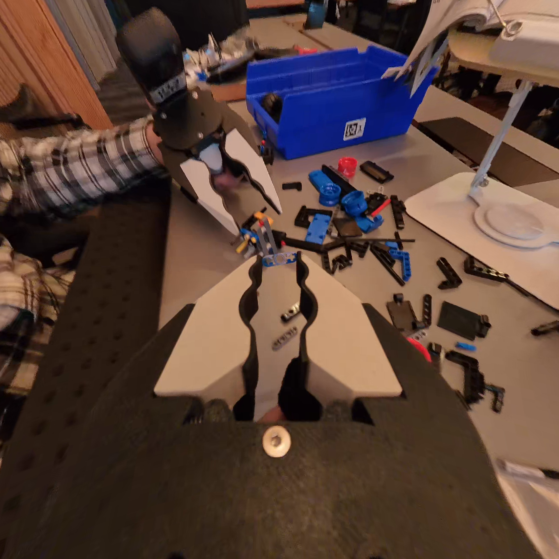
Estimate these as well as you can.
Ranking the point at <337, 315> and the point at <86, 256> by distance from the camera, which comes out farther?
The point at <86, 256> lies farther out.
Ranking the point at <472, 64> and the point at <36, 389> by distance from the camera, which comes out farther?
The point at <472, 64> lies farther out.
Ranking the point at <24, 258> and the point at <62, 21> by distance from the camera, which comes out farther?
The point at <62, 21> lies farther out.
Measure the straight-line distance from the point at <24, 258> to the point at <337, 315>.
391 mm or so.
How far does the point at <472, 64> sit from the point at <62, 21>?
Just about 4920 mm.
